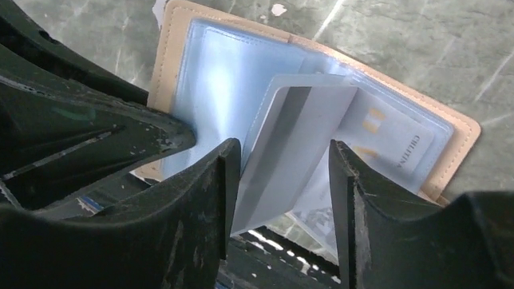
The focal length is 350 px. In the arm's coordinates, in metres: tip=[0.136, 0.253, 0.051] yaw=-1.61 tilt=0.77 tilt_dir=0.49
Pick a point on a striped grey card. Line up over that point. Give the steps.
Striped grey card: pixel (297, 124)
Spot straight below the gripper: (285, 149)
Gap right in the picture ≈ 0.004 m
Gap up in the picture ≈ 0.010 m
Picture right, in the arm's axes = (cos(yaw), sin(yaw)) = (cos(-1.61), sin(-1.61)) = (-0.039, -0.999)
Picture up, in the arm's axes = (-sin(yaw), cos(yaw)) = (0.999, -0.039)
Move = gap right × picture right + gap up × picture up = 0.004 × (-0.039, -0.999) + 0.010 × (0.999, -0.039) = (0.010, -0.004) m
New position = tip + move = (0.136, 0.253) + (0.010, -0.004) = (0.146, 0.249) m
Length of the move = √(0.010² + (-0.004)²) = 0.011 m
Lined up to begin with (within 0.02 m)? 0.011 < 0.02, so yes
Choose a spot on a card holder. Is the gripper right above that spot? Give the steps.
Card holder: pixel (448, 136)
Spot straight below the gripper: (285, 149)
Gap right in the picture ≈ 0.062 m
Gap up in the picture ≈ 0.001 m
Picture right, in the arm's axes = (cos(yaw), sin(yaw)) = (cos(-1.61), sin(-1.61)) = (-0.039, -0.999)
Picture up, in the arm's axes = (-sin(yaw), cos(yaw)) = (0.999, -0.039)
Move = gap right × picture right + gap up × picture up = 0.062 × (-0.039, -0.999) + 0.001 × (0.999, -0.039) = (-0.001, -0.062) m
New position = tip + move = (0.136, 0.253) + (-0.001, -0.062) = (0.135, 0.191) m
Length of the move = √((-0.001)² + (-0.062)²) = 0.062 m
Lined up (within 0.02 m)? 0.062 ≥ 0.02, so no
